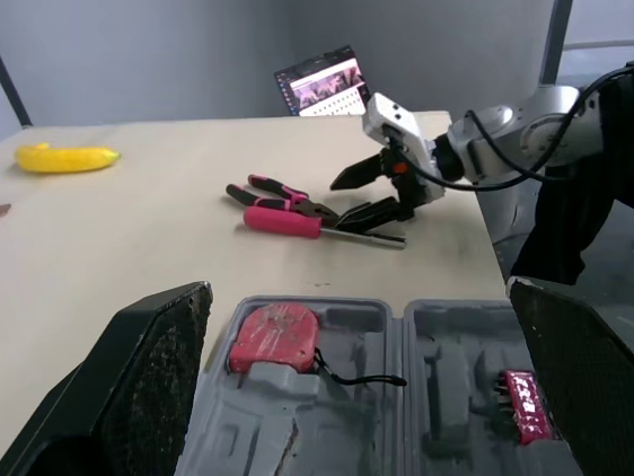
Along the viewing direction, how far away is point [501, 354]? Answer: 11.3 in.
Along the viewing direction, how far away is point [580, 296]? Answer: 3.0 in.
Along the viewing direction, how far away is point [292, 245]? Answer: 17.5 in.
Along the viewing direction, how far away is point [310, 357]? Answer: 11.4 in.
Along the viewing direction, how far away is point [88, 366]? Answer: 2.5 in.
